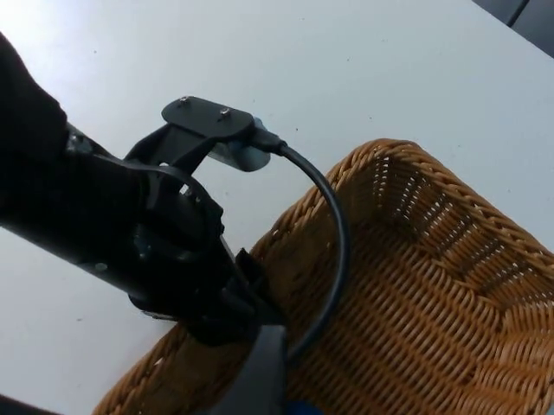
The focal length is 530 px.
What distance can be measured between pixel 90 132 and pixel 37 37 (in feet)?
0.31

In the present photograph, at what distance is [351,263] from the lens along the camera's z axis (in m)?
0.40

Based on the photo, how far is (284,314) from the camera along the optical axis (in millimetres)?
364

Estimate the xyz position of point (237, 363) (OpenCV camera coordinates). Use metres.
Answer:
(-0.027, 0.100, 0.373)

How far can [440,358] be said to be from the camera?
379mm

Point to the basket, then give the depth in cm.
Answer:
(432,285), 39.4 cm

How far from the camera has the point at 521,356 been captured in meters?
0.35

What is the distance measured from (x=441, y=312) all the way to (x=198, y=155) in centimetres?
22.0

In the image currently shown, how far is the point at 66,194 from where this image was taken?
227mm

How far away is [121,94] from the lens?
42.5 cm

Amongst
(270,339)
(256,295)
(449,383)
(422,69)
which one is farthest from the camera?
(422,69)

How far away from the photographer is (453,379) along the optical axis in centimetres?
37.4

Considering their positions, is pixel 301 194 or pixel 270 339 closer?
pixel 270 339

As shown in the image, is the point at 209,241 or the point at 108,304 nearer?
the point at 209,241

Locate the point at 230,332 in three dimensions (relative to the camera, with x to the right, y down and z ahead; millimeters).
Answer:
(-26, 64, 304)

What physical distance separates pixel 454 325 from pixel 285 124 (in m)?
0.20

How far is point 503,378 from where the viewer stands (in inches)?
13.96

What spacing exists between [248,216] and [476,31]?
0.845 feet
